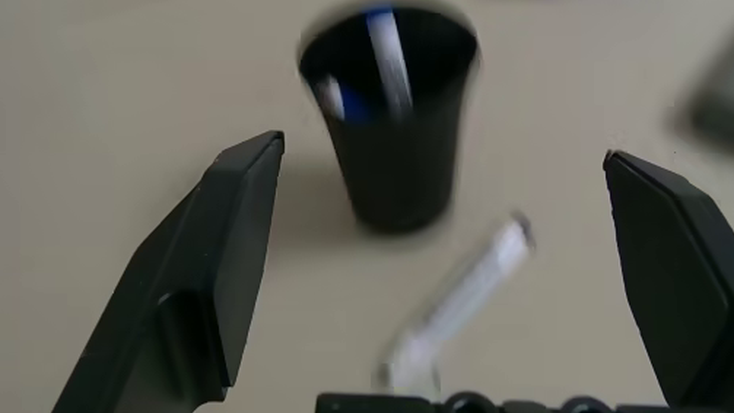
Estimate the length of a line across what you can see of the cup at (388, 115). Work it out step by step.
True span ≈ 6.8 cm
Edge pixels: (329, 138), (467, 85)
Apparent span = √((467 - 329)² + (138 - 85)²) = 148 px
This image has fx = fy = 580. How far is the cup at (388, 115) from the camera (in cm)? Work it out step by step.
Distance from the camera = focal length × true span / apparent span = 580 × 6.8 / 148 = 26.6 cm
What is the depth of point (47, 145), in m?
0.42
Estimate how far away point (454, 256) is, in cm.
33.6
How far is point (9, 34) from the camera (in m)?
0.52
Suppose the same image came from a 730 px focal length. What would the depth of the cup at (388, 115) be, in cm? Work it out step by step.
Distance from the camera = focal length × true span / apparent span = 730 × 6.8 / 148 = 33.5 cm
